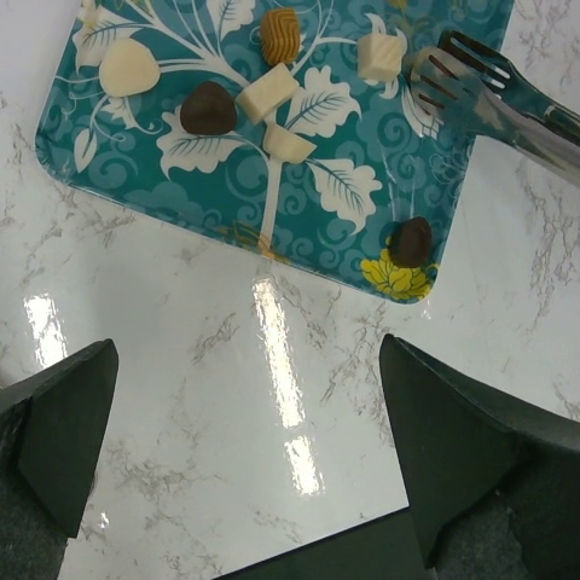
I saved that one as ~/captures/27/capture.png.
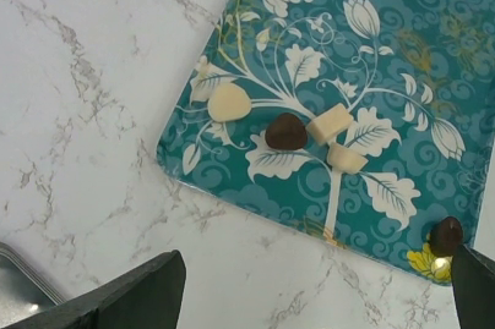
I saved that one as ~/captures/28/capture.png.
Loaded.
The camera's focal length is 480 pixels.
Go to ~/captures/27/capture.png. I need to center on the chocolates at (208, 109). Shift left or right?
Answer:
left
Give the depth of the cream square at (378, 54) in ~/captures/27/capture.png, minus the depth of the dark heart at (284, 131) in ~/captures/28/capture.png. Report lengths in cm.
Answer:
-6.3
